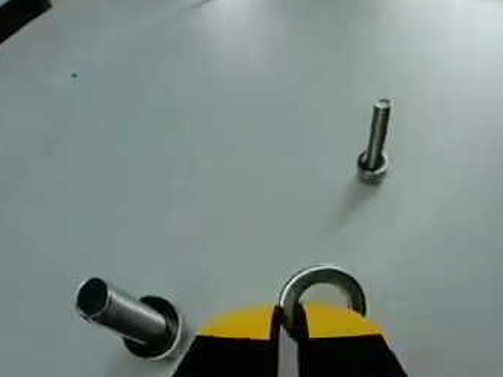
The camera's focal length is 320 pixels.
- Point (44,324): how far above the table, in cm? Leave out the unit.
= 0.0
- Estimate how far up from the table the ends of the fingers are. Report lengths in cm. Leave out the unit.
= 4.1
